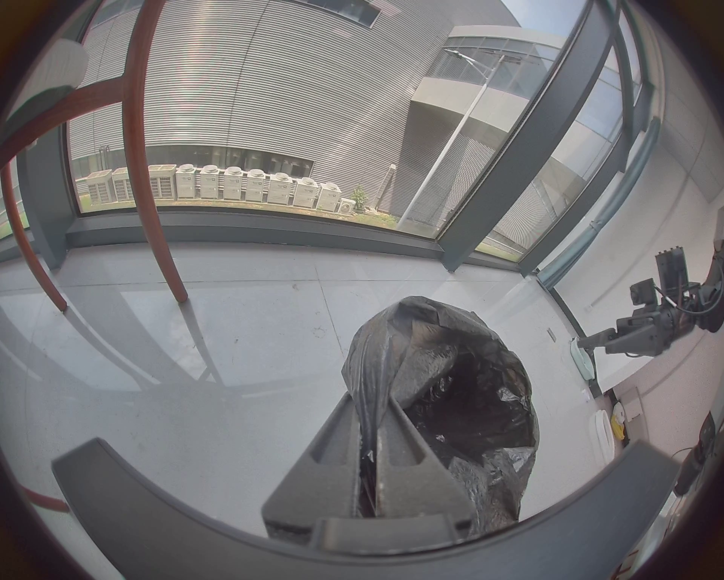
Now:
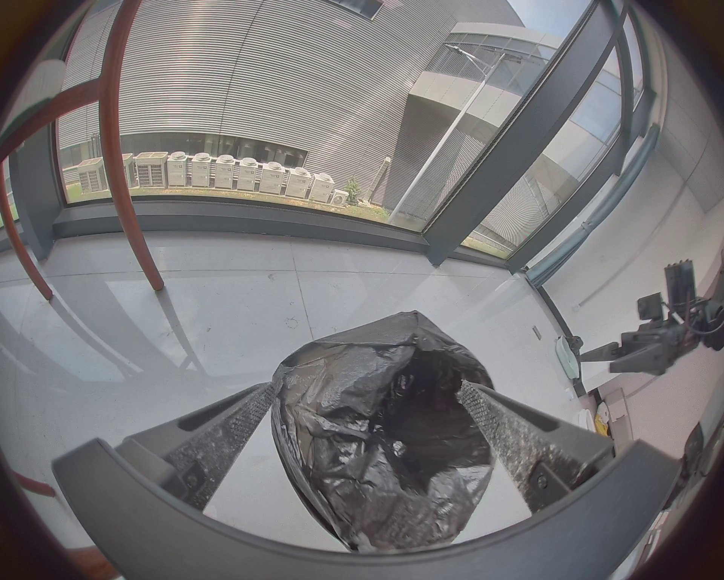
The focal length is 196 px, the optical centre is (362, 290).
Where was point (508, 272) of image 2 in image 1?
[519, 275]
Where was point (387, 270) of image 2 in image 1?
[407, 278]
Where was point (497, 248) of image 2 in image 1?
[508, 252]
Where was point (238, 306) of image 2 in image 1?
[267, 317]
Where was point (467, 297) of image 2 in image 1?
[484, 302]
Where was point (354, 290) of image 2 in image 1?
[377, 298]
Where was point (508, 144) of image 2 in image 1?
[518, 150]
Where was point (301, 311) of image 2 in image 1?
[329, 321]
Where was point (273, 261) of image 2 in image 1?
[298, 271]
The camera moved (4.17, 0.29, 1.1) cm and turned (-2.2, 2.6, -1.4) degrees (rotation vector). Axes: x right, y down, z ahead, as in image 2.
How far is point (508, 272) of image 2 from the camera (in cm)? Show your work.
Match in image 1: (519, 275)
Lens distortion: too large to triangulate
Depth ≈ 171.8 cm
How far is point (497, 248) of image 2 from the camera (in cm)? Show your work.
Match in image 1: (508, 252)
Lens distortion: too large to triangulate
Depth ≈ 145.5 cm
